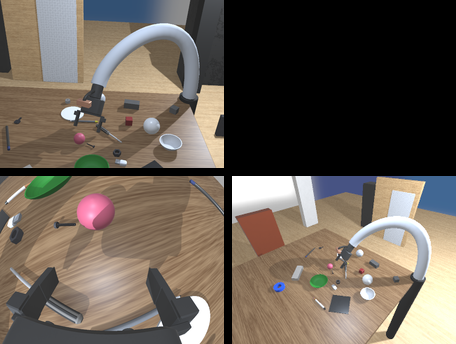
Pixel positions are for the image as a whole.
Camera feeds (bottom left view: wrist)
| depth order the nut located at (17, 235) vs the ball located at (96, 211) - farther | nut |
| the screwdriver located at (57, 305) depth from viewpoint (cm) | 9 |
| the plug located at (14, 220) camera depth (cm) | 13 |
